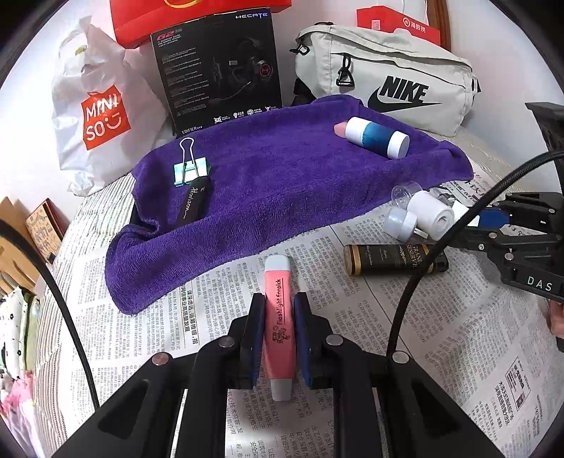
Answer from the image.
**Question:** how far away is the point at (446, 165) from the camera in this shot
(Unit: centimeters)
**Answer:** Looks like 17.3 cm.

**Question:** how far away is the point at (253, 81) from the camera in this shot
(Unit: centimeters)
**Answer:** Looks like 30.7 cm.

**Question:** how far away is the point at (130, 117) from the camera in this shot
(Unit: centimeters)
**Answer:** Looks like 22.7 cm.

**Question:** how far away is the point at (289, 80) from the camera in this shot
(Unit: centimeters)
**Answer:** Looks like 38.7 cm.

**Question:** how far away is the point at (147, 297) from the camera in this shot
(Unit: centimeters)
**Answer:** Looks like 13.2 cm.

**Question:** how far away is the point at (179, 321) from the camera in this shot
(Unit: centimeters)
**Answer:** Looks like 12.6 cm.

